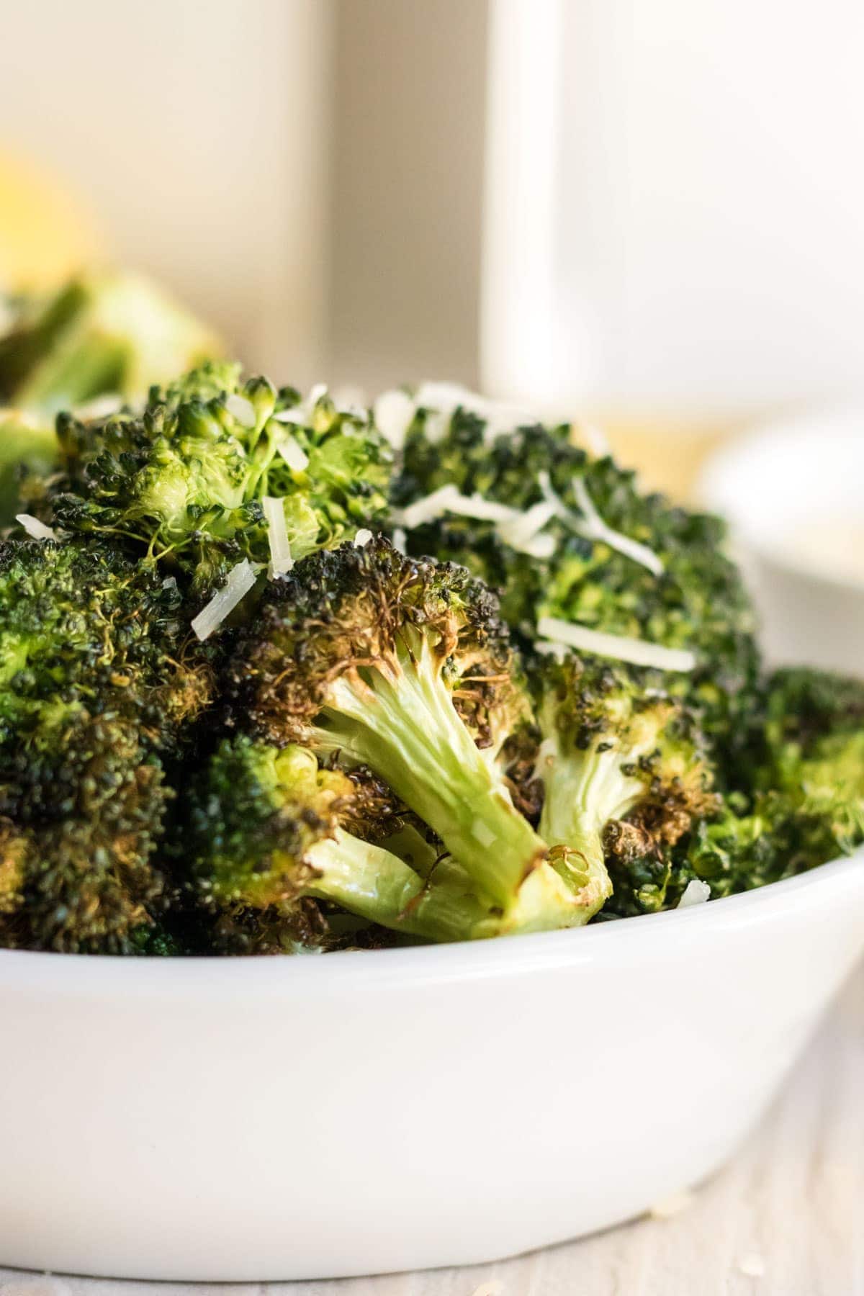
The picture puts the broccoli at x=410, y=709 at a depth of 27.4 centimetres.
The width across the shredded parmesan cheese at x=614, y=646 works out to 0.3 centimetres.
The distance between the lens and the roasted broccoli at x=583, y=552 is 32.4 centimetres.
